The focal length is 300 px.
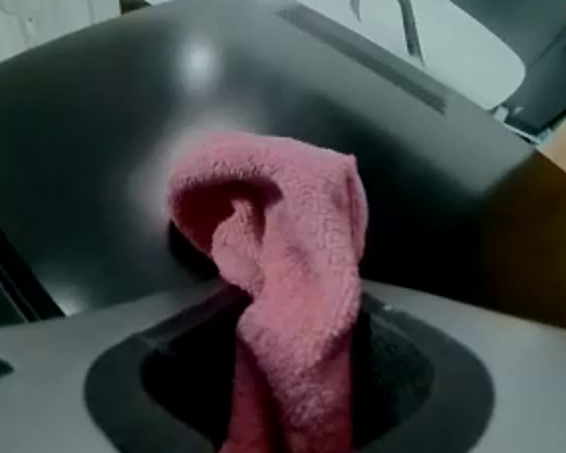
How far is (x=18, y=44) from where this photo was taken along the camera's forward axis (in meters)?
1.27

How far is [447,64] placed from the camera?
3.451ft

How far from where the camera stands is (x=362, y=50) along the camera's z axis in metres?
0.28

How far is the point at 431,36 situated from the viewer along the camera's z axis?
39.01 inches

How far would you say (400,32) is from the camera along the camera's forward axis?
107.1 centimetres

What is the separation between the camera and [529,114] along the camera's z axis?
0.99m

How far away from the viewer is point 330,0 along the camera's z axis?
1.57m

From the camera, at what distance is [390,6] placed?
3.230 feet
